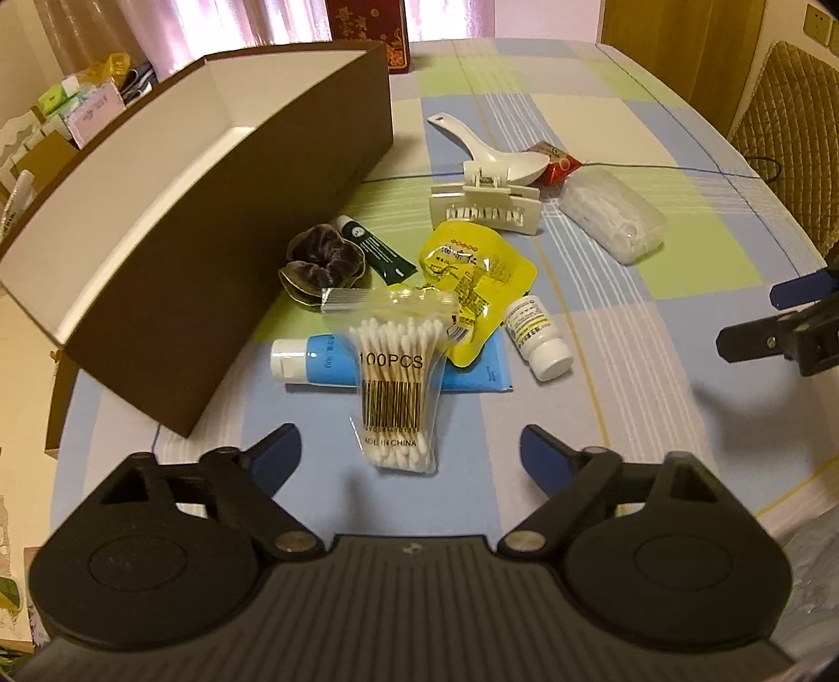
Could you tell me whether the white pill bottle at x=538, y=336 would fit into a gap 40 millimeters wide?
Yes
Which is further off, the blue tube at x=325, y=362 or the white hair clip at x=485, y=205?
The white hair clip
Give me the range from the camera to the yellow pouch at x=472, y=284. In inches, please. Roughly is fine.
10 inches
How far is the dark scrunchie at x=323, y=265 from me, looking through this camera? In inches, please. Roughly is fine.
10 inches
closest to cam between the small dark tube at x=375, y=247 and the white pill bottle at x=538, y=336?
The white pill bottle
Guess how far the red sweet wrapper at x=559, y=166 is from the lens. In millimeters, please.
309 millimeters
